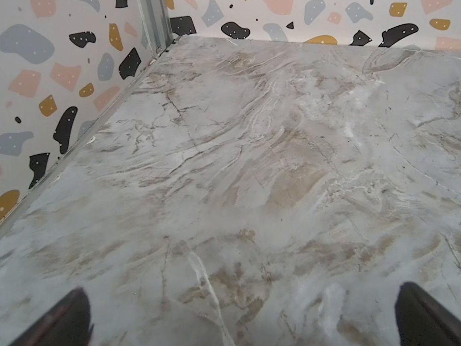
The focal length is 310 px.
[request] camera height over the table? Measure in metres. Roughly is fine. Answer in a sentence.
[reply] The camera is at 0.20 metres.
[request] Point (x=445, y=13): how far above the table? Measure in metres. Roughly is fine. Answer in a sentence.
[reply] It's 0.03 metres up.
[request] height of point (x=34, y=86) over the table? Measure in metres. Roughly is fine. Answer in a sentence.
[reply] It's 0.04 metres up.
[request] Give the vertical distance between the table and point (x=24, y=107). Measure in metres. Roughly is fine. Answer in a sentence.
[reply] It's 0.03 metres up.
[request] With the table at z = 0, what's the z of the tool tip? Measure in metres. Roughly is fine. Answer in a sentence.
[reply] The drop is 0.10 metres.
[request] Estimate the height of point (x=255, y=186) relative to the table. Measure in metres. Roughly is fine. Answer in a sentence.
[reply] Its height is 0.00 metres.
